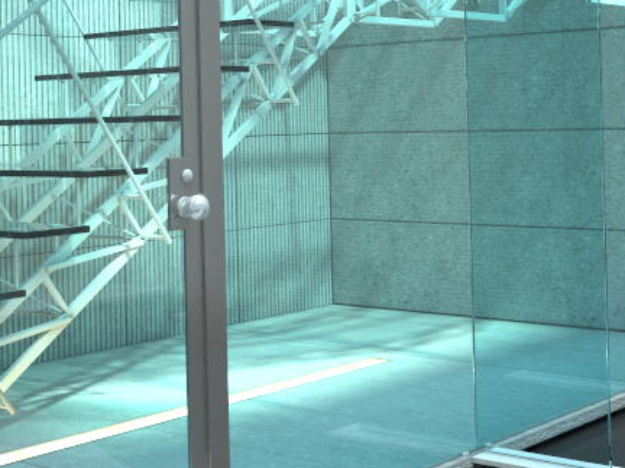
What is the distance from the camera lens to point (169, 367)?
8.34 ft

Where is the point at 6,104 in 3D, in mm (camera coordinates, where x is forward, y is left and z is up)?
(2207, 532, 224)

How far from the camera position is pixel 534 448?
3307mm

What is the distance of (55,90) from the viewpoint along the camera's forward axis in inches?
90.1

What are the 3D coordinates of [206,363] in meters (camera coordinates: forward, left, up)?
(2.62, 0.21, -0.26)

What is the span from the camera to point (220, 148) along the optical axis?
261cm

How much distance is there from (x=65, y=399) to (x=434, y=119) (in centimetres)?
130

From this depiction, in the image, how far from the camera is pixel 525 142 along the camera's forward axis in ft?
10.6

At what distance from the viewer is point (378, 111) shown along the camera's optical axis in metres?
3.04

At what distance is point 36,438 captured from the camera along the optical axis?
90.4 inches

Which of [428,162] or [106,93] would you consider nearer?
[106,93]

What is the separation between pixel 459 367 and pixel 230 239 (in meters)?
0.94

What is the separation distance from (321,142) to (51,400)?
898mm

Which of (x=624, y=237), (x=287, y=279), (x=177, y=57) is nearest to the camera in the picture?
(x=177, y=57)

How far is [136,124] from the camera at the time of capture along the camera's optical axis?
8.02ft

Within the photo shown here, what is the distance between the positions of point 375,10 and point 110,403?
1156 mm

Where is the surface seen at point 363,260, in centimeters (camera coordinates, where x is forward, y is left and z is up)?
(302, -12, -6)

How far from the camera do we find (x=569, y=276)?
10.5 ft

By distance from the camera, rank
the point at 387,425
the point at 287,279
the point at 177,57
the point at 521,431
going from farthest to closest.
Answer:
the point at 521,431 > the point at 387,425 > the point at 287,279 > the point at 177,57

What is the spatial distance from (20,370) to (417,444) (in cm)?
125

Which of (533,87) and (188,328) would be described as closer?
(188,328)

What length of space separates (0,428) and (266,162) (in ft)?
2.70

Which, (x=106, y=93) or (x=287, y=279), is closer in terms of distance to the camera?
(x=106, y=93)
